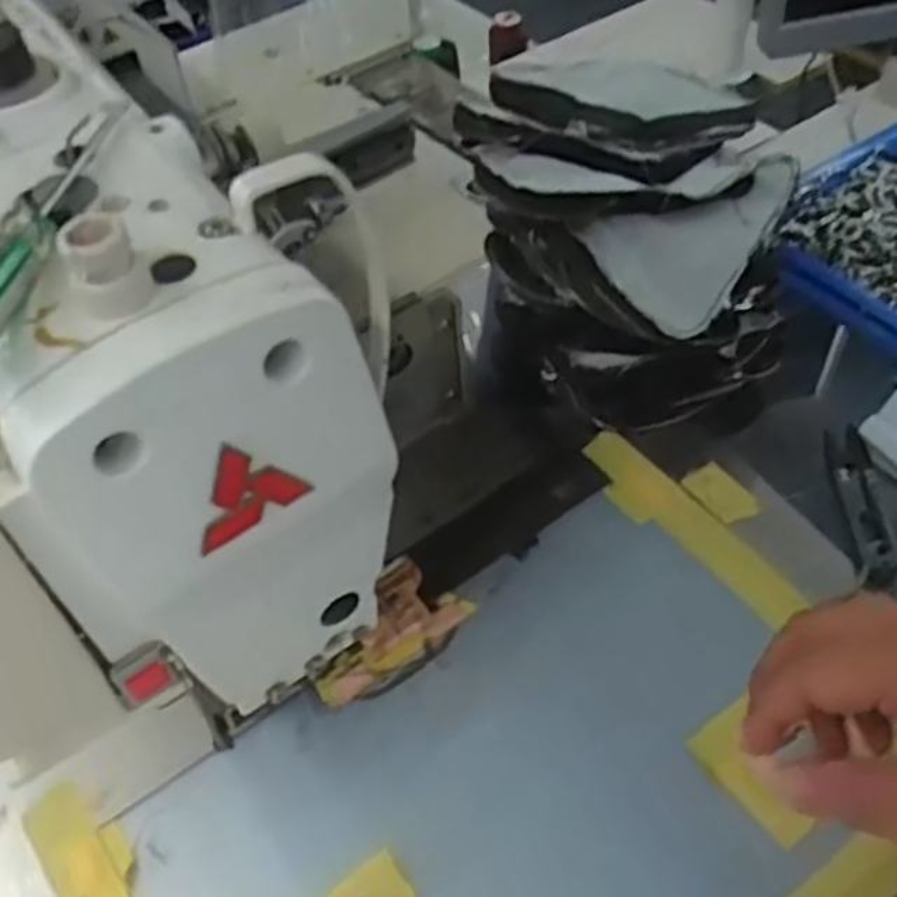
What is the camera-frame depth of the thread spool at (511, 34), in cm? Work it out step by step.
Opposite edges: (506, 10), (506, 59)
Actual size parallel to the image plane ≈ 5.1 cm
Apparent size = 59 − 10 = 49 px
Focal length ≈ 930 px
Distance from the camera = focal length × actual size / apparent size = 930 × 5.1 / 49 = 96.8 cm
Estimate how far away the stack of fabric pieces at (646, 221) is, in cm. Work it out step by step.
Opposite edges: (624, 59), (626, 431)
Actual size parallel to the image plane ≈ 22.2 cm
Apparent size = √((626 − 624)² + (431 − 59)²) = 372 px
Distance from the camera = focal length × actual size / apparent size = 930 × 22.2 / 372 = 55.5 cm
